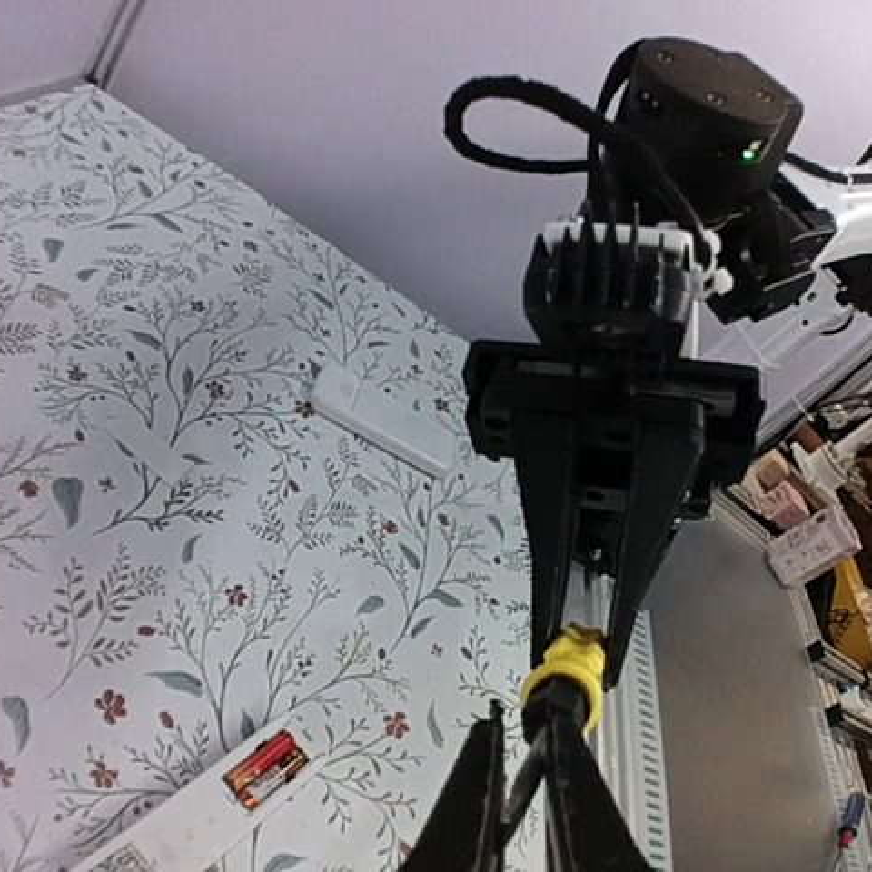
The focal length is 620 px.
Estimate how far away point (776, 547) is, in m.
0.910
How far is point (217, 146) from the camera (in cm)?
63.7
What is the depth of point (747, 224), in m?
0.247
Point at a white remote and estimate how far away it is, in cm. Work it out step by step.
Pixel: (353, 404)
Edges: (314, 382), (451, 457)
Size in the image = √((451 - 314)² + (457 - 382)²) = 156 px
Actual size ≈ 13.1 cm
Distance from the camera = focal length · actual size / size in the image = 620 · 13.1 / 156 = 52.1 cm
